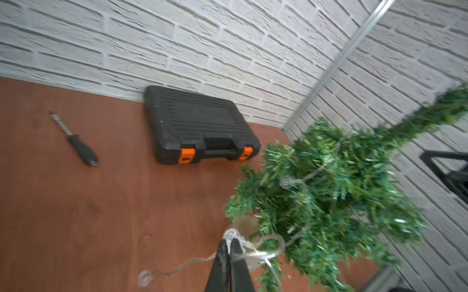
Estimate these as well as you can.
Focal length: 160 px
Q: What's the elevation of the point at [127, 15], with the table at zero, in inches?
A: 8.1
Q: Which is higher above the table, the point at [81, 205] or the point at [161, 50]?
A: point at [161, 50]
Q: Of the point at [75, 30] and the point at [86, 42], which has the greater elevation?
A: point at [75, 30]
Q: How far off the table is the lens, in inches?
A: 15.0
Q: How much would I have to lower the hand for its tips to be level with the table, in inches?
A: 11.4
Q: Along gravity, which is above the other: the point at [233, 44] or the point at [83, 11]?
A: point at [233, 44]
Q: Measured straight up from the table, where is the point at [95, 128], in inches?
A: 0.0
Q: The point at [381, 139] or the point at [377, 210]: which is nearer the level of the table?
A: point at [377, 210]
